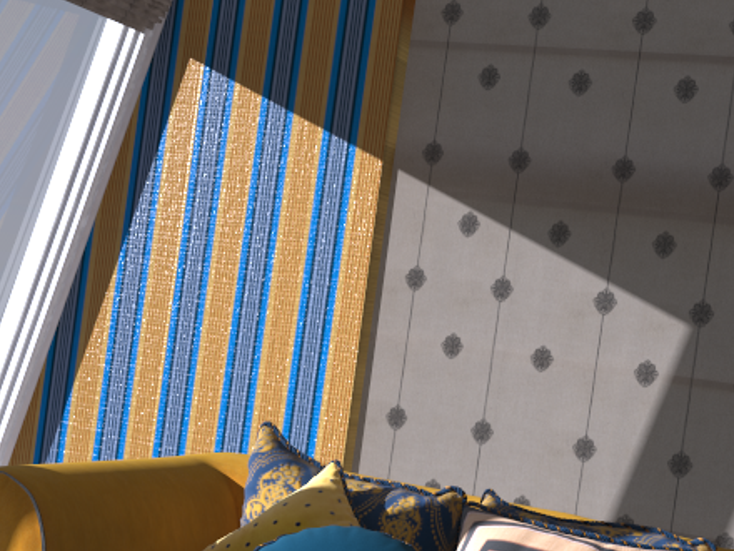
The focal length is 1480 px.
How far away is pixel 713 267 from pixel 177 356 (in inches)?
75.7

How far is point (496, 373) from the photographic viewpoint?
4.87 metres

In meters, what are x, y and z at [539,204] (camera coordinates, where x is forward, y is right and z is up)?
(4.86, 0.56, 0.23)

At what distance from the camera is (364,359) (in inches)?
201

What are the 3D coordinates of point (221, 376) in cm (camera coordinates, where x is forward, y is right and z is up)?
(525, -52, -36)

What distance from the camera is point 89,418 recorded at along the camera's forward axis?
5461 millimetres

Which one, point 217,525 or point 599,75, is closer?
point 217,525

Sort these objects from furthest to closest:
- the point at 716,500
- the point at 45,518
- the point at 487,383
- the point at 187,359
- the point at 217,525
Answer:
the point at 187,359, the point at 487,383, the point at 716,500, the point at 217,525, the point at 45,518

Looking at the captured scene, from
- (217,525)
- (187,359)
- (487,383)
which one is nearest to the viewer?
(217,525)

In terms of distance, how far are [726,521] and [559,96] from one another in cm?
146

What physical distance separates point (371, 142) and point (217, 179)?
0.61 meters

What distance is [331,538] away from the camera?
2.98m

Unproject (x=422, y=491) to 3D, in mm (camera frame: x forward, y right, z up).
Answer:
(3353, 127, -492)

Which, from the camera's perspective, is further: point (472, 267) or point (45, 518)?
point (472, 267)

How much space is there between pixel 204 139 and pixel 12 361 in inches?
43.3

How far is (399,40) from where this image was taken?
5.08 metres

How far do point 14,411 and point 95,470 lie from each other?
2.30 meters

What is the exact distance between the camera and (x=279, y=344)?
17.0 feet

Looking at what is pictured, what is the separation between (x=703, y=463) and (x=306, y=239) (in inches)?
61.2

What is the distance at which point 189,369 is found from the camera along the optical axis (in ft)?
17.4

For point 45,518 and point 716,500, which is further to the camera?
point 716,500

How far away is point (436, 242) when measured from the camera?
5.00 m

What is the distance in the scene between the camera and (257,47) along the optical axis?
530 cm
